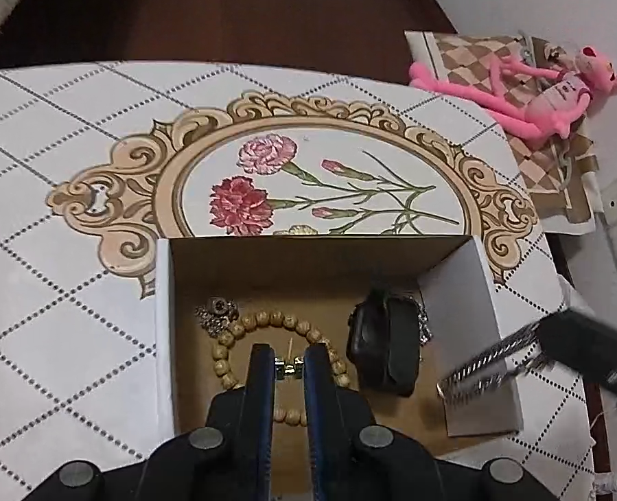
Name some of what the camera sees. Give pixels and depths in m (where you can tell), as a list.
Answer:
- small metal charm (215,311): 0.243 m
- tabletop (8,260): 0.226 m
- wooden bead bracelet (275,318)
- open cardboard box (164,329): 0.172 m
- black watch (382,342): 0.226 m
- small gold earring (287,364)

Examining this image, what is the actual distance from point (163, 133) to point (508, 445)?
0.351 metres

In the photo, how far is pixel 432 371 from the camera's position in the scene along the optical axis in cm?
27.1

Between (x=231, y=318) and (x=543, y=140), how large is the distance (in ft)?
2.730

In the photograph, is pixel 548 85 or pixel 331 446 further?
pixel 548 85

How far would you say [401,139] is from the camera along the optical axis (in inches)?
14.12

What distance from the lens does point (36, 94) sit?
28.3cm

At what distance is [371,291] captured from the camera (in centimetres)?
26.8

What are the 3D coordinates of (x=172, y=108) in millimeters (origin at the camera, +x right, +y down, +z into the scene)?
(-108, -113, 311)

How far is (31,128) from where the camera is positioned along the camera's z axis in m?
0.270

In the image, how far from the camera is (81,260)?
0.795ft

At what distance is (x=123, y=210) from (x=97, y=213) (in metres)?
0.019

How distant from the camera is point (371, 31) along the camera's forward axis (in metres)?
1.199

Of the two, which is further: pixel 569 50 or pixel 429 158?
pixel 569 50

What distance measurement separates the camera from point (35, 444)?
0.616ft

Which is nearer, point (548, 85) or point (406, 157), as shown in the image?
point (406, 157)

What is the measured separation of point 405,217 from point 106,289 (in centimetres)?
22.4

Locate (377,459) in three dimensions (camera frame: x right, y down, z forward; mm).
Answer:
(14, 40, 74)
